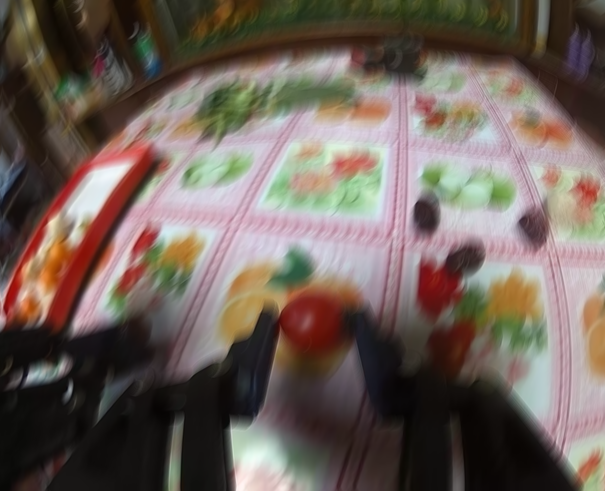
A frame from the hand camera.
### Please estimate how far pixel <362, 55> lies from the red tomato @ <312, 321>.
43.0 centimeters.

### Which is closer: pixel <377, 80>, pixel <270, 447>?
Pixel <270, 447>.

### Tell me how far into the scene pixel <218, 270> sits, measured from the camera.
18.2 centimeters.

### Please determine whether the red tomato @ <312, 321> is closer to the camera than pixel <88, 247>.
Yes.

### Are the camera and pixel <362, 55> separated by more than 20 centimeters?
Yes.

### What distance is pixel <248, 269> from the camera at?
17.7 centimeters.

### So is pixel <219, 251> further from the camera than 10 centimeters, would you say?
Yes.

